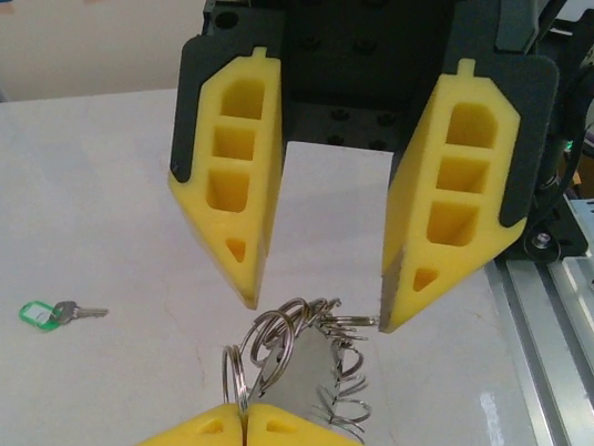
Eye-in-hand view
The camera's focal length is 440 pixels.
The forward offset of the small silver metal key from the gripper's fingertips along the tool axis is two hundred sixty-five millimetres.
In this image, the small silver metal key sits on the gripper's left.
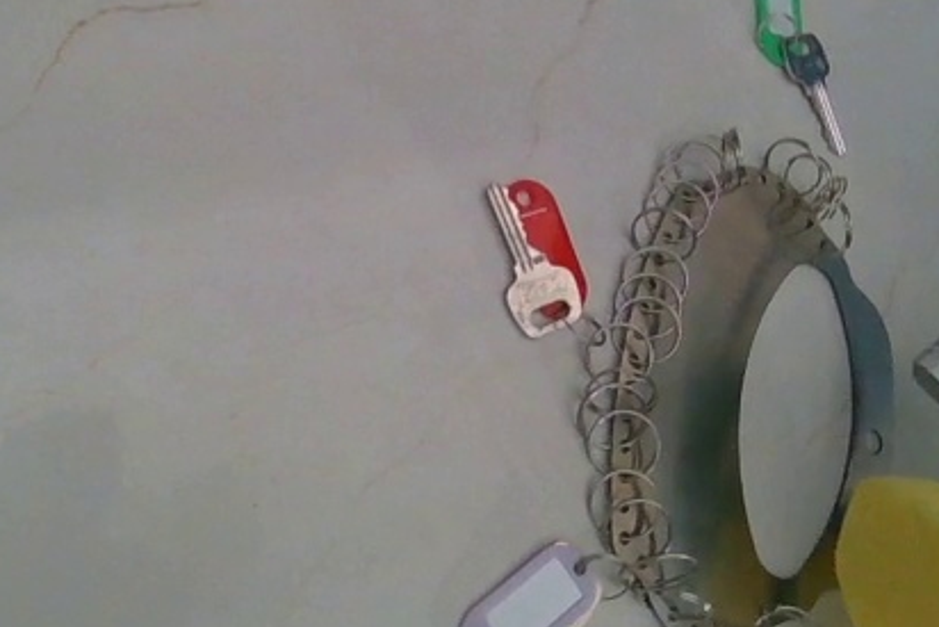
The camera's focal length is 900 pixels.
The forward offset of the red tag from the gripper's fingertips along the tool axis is two hundred five millimetres.
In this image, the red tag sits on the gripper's right.
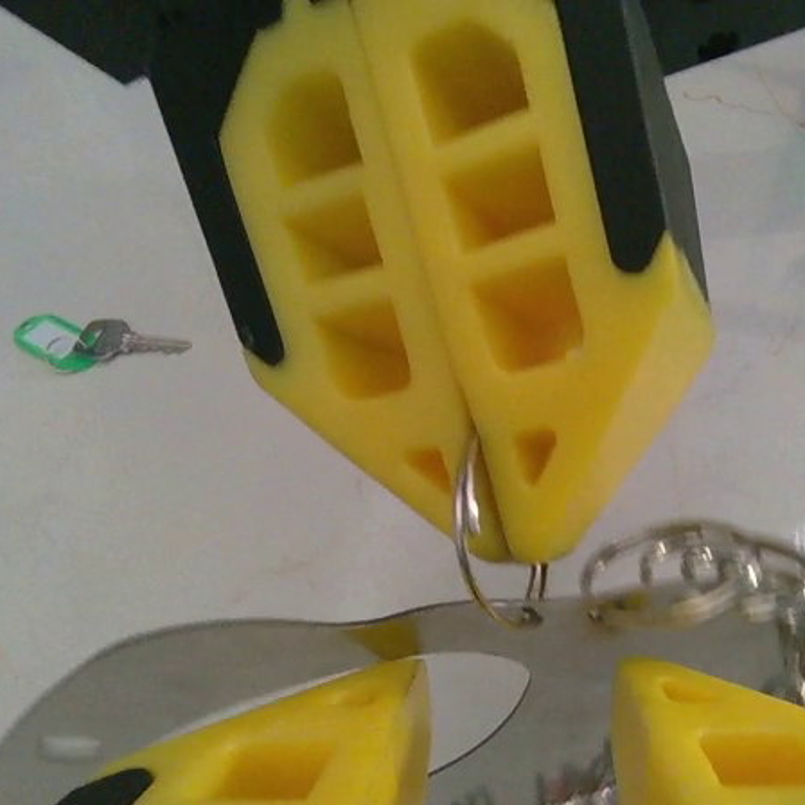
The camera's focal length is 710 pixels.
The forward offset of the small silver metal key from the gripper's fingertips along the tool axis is two hundred forty-eight millimetres.
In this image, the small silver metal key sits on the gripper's left.
